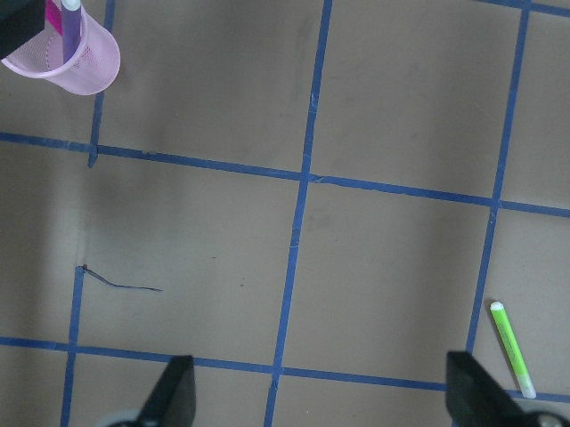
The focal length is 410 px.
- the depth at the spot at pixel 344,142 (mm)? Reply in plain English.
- About 494 mm from the camera.
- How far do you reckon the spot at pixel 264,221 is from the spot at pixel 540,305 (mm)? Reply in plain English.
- 366 mm or so.
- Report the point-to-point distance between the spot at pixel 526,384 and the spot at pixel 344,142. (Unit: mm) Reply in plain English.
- I'd say 384 mm.
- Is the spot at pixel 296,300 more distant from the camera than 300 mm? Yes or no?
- yes
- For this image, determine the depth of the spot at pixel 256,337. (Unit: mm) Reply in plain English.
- Estimated at 506 mm.
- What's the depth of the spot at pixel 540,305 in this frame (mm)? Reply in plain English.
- 525 mm, roughly.
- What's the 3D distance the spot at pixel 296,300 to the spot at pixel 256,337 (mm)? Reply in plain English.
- It comes to 67 mm.
